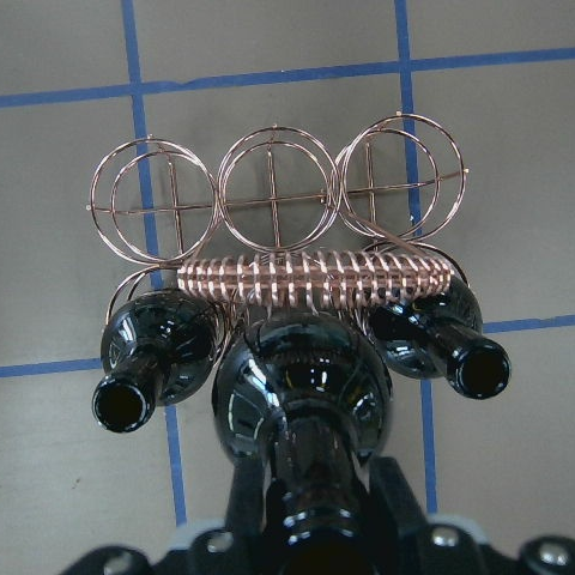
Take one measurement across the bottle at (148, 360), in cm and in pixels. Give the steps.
Real size: about 6.7 cm
Edge pixels: (100, 353), (209, 370)
Size in pixels = sqrt((209 - 100)^2 + (370 - 353)^2) = 110 px
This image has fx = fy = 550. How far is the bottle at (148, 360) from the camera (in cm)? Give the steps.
Distance = focal length * real size / size in pixels = 550 * 6.7 / 110 = 33.5 cm
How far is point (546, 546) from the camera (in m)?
0.106
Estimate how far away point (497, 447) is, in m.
0.529
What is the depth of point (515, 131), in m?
0.500
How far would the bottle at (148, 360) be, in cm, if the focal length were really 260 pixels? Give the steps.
Distance = focal length * real size / size in pixels = 260 * 6.7 / 110 = 15.8 cm
